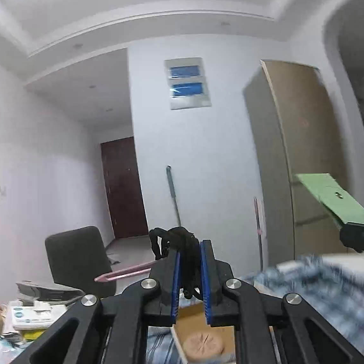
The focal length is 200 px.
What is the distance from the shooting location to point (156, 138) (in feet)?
4.934

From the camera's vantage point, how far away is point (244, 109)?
1525mm

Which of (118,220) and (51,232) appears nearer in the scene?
(51,232)

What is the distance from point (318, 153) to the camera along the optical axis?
102.6cm

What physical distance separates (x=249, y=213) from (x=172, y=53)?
61.50 inches

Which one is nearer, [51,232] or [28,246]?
[28,246]

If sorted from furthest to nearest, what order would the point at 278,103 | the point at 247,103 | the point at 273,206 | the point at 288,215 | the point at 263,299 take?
the point at 247,103, the point at 273,206, the point at 288,215, the point at 278,103, the point at 263,299

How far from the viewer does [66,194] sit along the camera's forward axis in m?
2.421

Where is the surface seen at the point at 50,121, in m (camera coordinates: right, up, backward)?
(-1.777, 0.838, -2.127)

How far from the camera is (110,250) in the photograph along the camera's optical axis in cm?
338.0

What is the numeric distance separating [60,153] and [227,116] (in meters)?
2.262

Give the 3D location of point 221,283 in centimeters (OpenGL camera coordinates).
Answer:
(1.7, -4.4, -7.5)

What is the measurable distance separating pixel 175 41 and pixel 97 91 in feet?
4.365

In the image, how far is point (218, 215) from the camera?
150.1 centimetres

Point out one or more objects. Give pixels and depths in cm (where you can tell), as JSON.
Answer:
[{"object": "black chair", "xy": [75, 257], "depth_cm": 91.6}, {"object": "pink strip", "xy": [123, 272]}, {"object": "black hair tie", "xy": [177, 238]}]

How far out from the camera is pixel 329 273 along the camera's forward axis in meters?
0.356

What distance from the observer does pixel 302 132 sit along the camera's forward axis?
40.35 inches

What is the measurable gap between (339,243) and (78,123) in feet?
12.752
